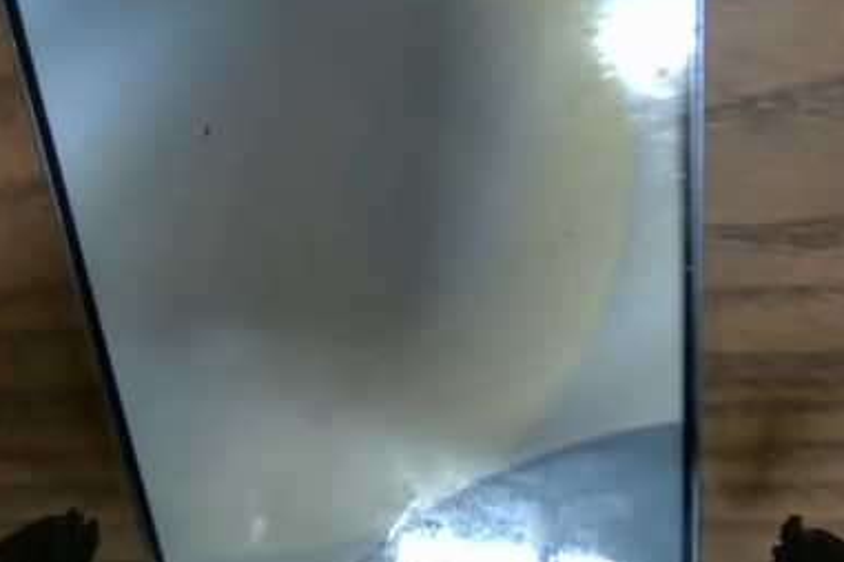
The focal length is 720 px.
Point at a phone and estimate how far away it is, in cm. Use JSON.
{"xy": [362, 94], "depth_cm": 8.3}
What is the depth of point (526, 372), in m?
0.091
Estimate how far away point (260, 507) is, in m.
0.097
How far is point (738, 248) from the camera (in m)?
0.094
